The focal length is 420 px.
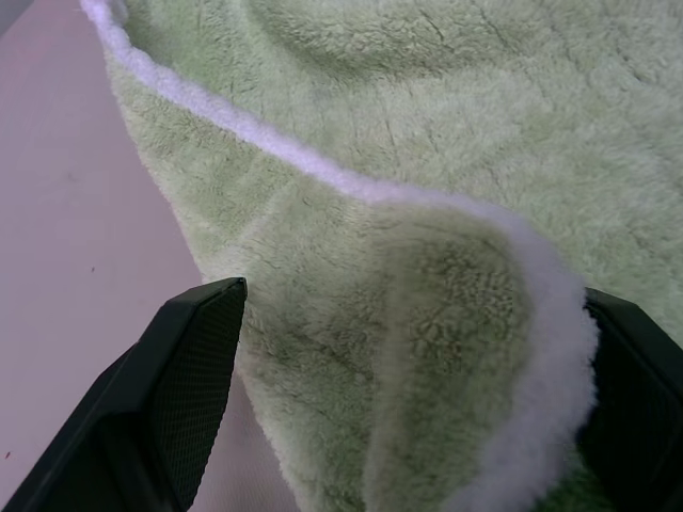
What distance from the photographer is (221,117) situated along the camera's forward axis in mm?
113

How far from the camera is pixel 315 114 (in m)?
0.11

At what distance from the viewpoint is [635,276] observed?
0.08m

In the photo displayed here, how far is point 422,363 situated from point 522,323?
18 mm

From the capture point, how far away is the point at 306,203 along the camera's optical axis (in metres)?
0.10

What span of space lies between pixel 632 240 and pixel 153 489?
9.7 centimetres

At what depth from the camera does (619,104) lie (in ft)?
0.30

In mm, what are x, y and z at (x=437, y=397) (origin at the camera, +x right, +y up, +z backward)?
(16, -23, -69)

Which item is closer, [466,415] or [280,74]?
[466,415]

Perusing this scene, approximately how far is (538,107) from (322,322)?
7.0cm

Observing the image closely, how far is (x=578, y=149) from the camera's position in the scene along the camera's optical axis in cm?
9.2

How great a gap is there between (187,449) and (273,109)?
0.08 metres

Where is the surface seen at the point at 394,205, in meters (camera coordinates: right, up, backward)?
(0.011, 0.012, -0.090)

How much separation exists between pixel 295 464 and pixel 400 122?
0.08 m

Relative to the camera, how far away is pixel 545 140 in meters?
0.09

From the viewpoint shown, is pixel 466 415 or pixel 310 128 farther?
pixel 310 128

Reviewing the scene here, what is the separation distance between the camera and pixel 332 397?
87mm

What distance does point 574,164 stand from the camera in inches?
3.57

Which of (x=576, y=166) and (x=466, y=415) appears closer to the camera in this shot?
(x=466, y=415)

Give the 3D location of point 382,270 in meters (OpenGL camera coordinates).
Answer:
(0.008, -0.002, -0.085)
